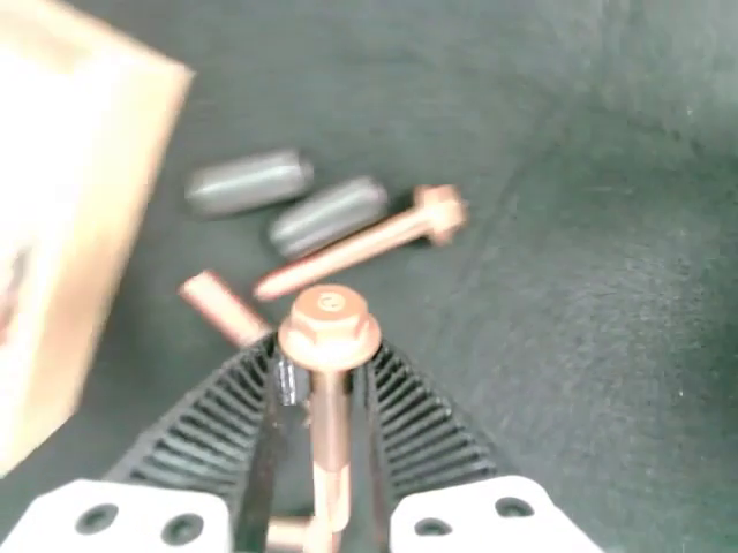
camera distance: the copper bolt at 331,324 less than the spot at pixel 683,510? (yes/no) yes
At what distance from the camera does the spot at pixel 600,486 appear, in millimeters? Estimated at 197 millimeters.
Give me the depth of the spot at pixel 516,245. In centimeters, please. Roughly 18.0 centimeters from the viewpoint.
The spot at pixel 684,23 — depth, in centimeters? It's 15.5 centimeters away.
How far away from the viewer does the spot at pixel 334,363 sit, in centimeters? About 11.8 centimeters from the camera.
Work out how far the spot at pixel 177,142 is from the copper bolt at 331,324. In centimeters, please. Approximately 11.8 centimeters.
